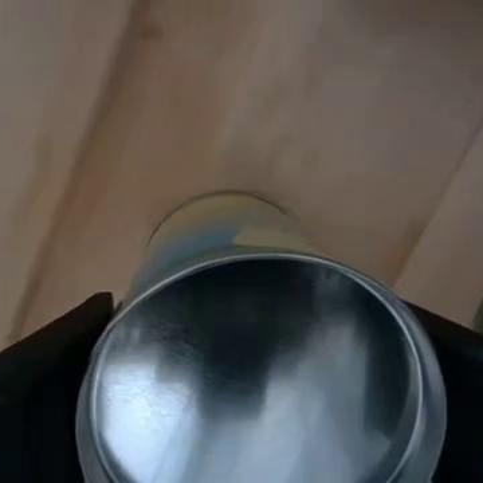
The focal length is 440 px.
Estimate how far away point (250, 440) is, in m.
0.078
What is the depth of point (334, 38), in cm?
15.8
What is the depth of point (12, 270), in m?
0.171
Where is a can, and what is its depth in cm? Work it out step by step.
Position in the image: (260, 344)
Endpoints: (100, 338), (426, 336)
Size in the image = √((426 - 100)² + (338 - 336)²) = 326 px
Actual size ≈ 6.1 cm
Distance from the camera = focal length × actual size / size in the image = 440 × 6.1 / 326 = 8.2 cm
